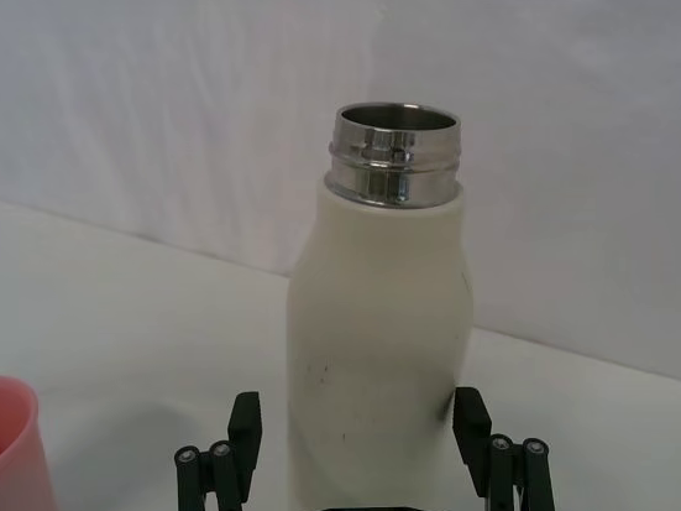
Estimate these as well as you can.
Give the depth of the point at (209, 246) relative to the camera.
A) 52 cm B) 475 cm C) 227 cm D) 108 cm
A
Relative to the camera, is the point at (309, 442) farther off than the point at (418, 311)?
A) No B) Yes
B
need distance the point at (462, 165) to the point at (533, 402)
A) 9 cm B) 18 cm C) 37 cm D) 74 cm
B
Report the depth value at the point at (607, 105).
A) 31 cm B) 46 cm C) 69 cm
A
Is the point at (462, 165) at less than 50 cm from the camera?
A) No B) Yes
B
